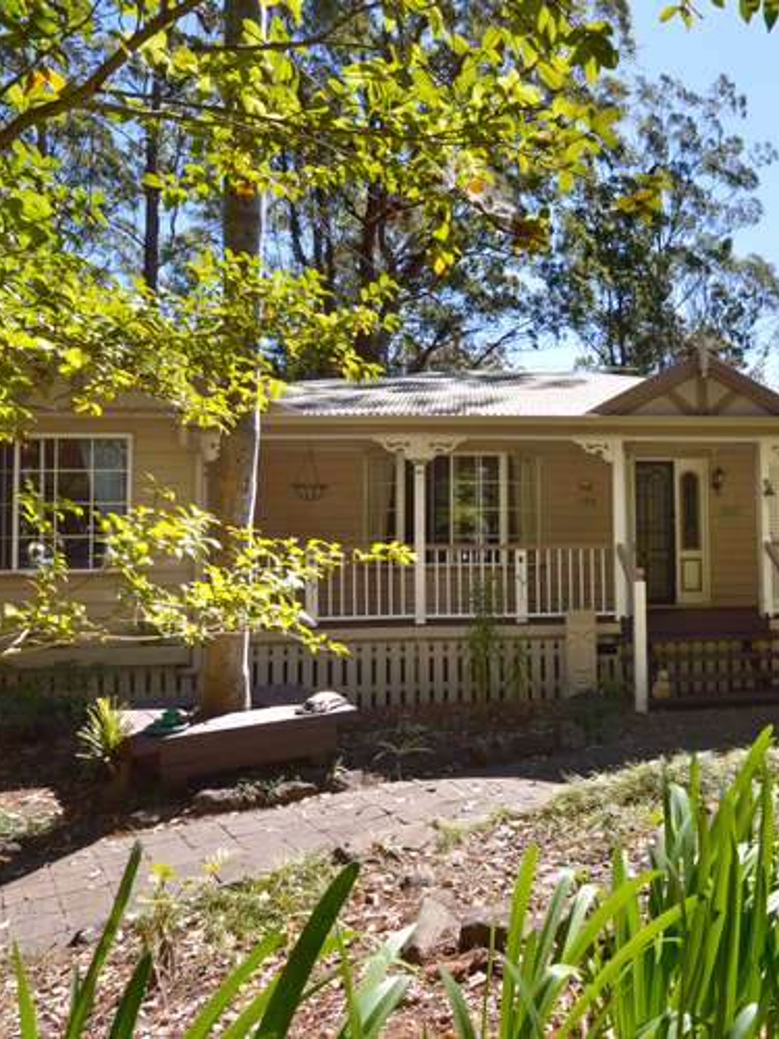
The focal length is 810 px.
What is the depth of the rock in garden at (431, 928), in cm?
334.8
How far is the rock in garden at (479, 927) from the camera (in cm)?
327.0
